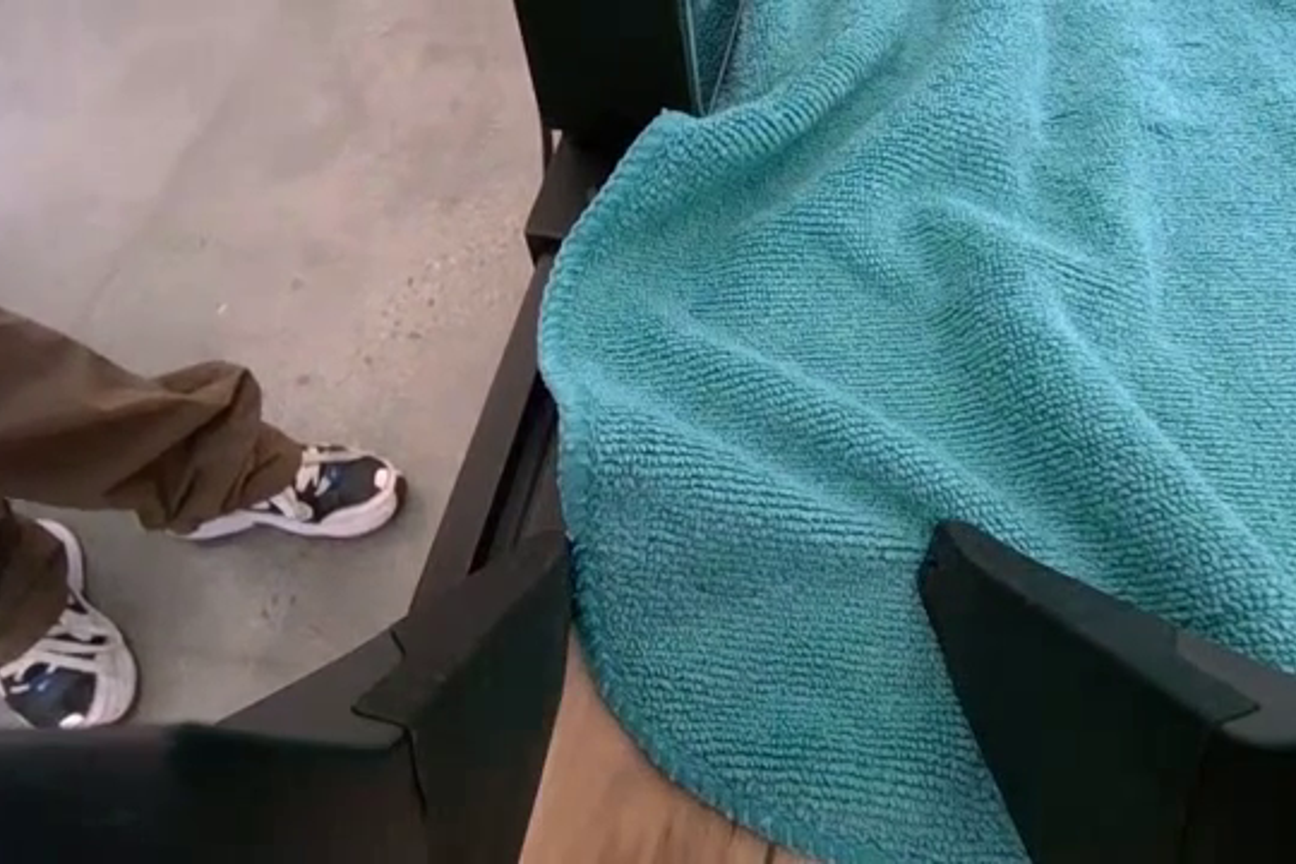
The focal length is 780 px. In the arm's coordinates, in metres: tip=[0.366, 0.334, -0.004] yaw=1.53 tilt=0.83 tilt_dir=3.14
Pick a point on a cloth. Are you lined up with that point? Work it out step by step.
Cloth: pixel (1023, 286)
Where the gripper would land if lowered vertically: (770, 568)
Error right in the image ≈ 0.044 m
Error up in the image ≈ 0.047 m
Image right, in the arm's axes = (cos(yaw), sin(yaw)) = (cos(1.53), sin(1.53)) = (0.041, 0.999)
Image up, in the arm's axes = (-sin(yaw), cos(yaw)) = (-0.999, 0.041)
Move = error right × image right + error up × image up = 0.044 × (0.041, 0.999) + 0.047 × (-0.999, 0.041) = (-0.045, 0.046) m
Target = tip + move = (0.366, 0.334) + (-0.045, 0.046) = (0.321, 0.380) m
Distance to move = √((-0.045)² + 0.046²) = 0.064 m
Lined up (within 0.02 m)? 0.064 ≥ 0.02, so no
